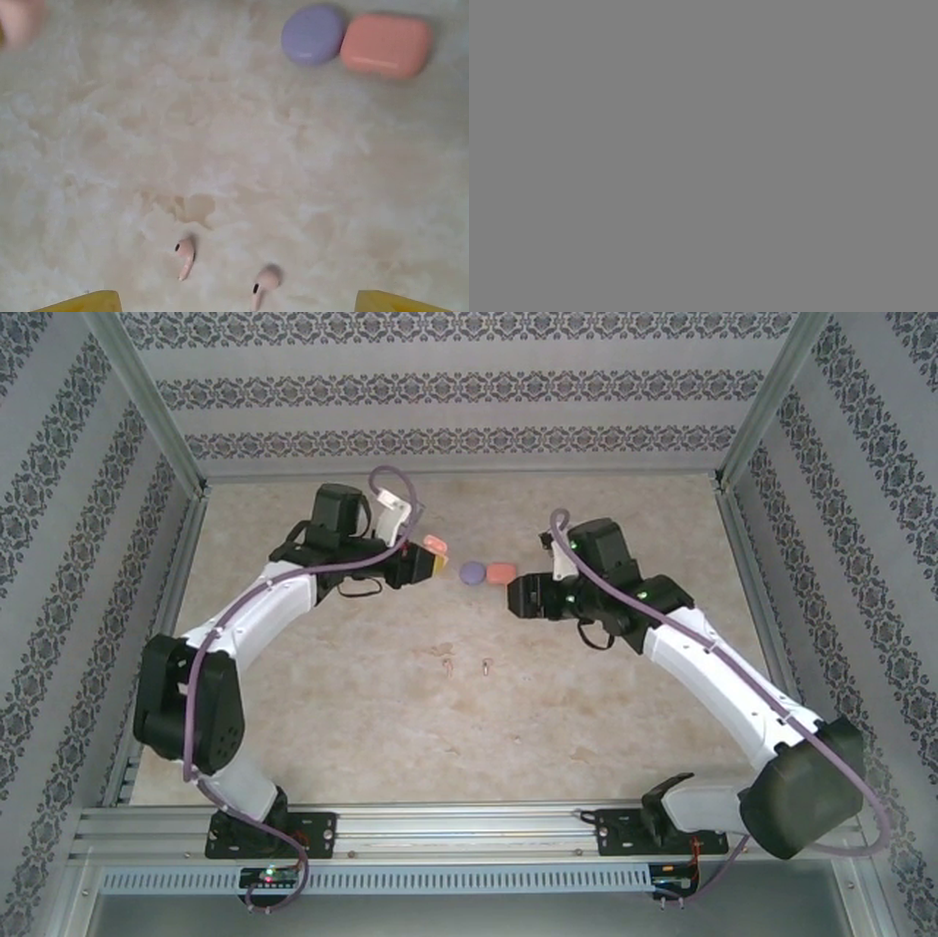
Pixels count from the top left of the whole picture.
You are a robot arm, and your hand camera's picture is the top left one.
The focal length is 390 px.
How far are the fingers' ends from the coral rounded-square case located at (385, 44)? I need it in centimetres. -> Estimated at 24.4 cm.
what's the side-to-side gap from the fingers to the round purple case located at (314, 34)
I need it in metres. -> 0.062 m to the right, approximately.
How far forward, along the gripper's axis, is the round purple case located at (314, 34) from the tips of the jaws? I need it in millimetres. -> Approximately 246 mm.
